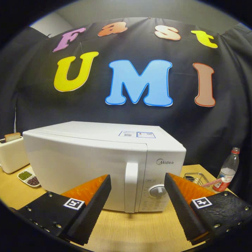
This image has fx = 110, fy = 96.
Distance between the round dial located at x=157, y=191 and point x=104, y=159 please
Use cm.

Roughly 12.2 cm.

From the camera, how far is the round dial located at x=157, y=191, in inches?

Maybe 6.9 in.

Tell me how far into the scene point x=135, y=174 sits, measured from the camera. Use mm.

Depth: 159 mm.

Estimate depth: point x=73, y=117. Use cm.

About 59.5 cm from the camera.

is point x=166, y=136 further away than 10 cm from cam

yes

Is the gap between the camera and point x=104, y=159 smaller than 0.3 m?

yes

